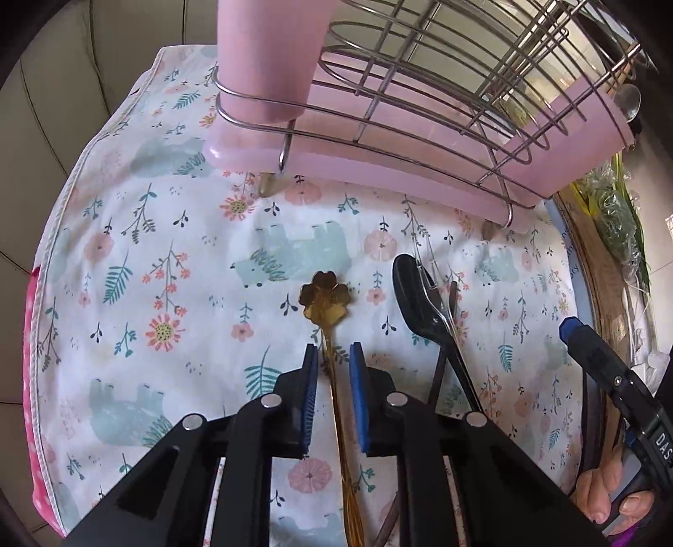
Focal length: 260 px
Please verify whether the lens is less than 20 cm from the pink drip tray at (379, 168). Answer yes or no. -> Yes.
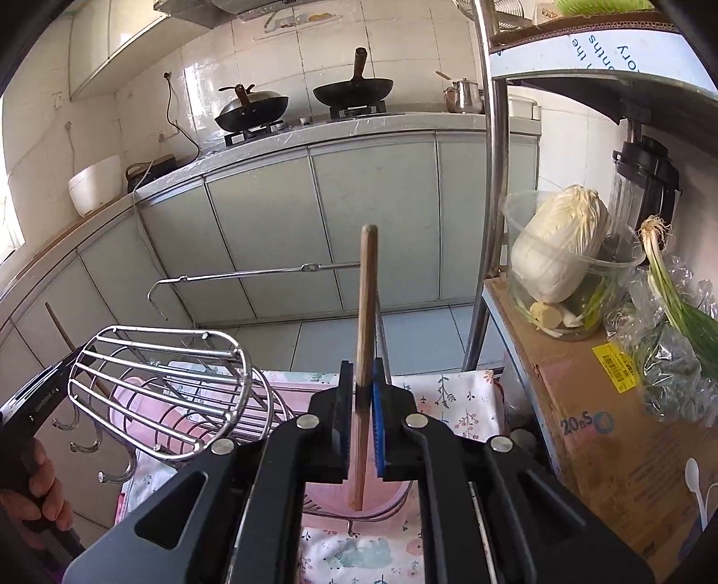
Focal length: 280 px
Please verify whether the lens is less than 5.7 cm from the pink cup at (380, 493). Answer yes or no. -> No.
